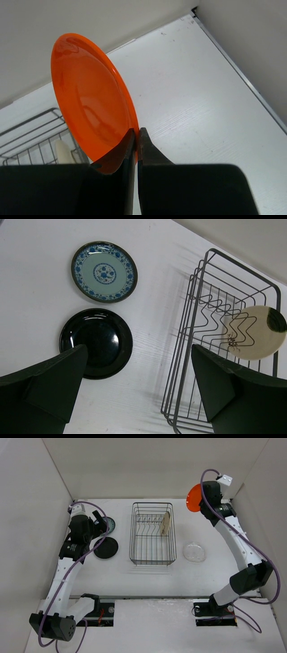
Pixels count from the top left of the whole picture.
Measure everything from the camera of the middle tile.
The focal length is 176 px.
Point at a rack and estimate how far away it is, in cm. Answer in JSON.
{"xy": [197, 331], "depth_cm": 45.6}
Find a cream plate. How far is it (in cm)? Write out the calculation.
Pixel: (256, 332)
Edges: (249, 360), (259, 305)
Size in the image = √((259 − 249)² + (360 − 305)²) = 56 px
Actual size ≈ 14.9 cm
Distance from the camera = focal length × actual size ÷ size in the image = 176 × 14.9 ÷ 56 = 46.8 cm
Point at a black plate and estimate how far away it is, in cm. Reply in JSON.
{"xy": [97, 340], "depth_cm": 37.8}
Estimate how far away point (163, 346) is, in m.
0.44
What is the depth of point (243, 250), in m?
0.57
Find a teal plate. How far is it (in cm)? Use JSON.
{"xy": [104, 272], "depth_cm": 41.0}
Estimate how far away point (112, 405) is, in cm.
37.2
